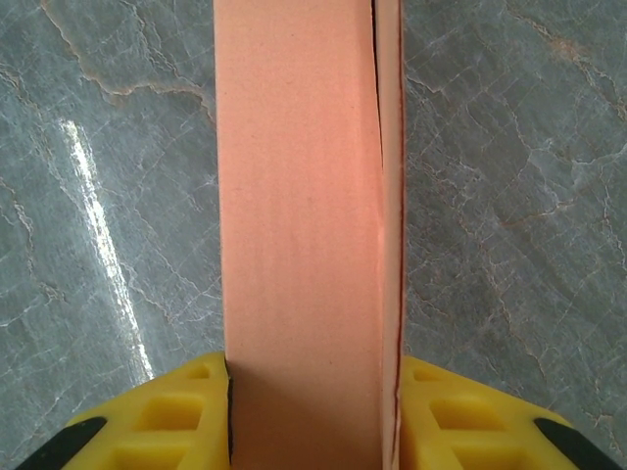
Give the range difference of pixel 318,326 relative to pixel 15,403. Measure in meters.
-0.094 m.

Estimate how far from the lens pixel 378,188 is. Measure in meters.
0.085 m.

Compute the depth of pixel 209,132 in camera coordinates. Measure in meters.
0.191 m.

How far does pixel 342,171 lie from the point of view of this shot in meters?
0.086 m.

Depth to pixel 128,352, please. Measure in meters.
0.182 m.

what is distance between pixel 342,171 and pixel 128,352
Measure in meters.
0.153 m.

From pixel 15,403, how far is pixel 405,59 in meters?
0.253 m.

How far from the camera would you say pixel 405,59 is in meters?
0.198 m.

